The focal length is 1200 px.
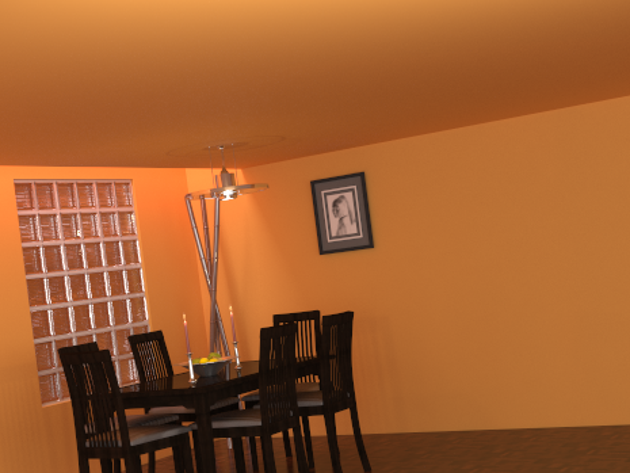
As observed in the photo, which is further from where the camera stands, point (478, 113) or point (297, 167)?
point (297, 167)

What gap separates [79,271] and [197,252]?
119cm

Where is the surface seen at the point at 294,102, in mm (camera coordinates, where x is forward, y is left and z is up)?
(4961, 87, 547)

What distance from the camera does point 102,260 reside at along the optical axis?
6978 millimetres

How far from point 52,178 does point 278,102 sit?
2.21 meters

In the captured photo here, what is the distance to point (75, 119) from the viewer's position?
15.0 feet

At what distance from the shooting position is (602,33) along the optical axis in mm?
4351

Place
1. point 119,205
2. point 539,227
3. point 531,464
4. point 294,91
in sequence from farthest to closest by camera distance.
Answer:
point 119,205
point 539,227
point 531,464
point 294,91

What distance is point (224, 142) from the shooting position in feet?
19.9

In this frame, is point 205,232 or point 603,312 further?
point 205,232

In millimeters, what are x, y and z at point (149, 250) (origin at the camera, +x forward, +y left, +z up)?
(7382, 1022, -83)

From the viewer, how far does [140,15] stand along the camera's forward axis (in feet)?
9.84

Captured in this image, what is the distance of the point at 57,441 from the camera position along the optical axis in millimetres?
6407

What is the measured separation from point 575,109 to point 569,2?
9.95 ft

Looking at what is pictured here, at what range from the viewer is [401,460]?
6216 millimetres

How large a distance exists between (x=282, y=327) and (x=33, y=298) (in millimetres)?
1741

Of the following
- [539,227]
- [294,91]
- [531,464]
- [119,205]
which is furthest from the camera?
[119,205]

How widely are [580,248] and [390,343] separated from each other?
124cm

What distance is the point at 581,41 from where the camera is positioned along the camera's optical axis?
4.46 m

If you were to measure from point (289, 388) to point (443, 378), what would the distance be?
178 centimetres

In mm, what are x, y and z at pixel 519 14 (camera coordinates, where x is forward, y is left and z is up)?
(3758, -610, 669)

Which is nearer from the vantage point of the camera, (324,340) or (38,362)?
(324,340)

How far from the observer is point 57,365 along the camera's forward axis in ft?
21.4
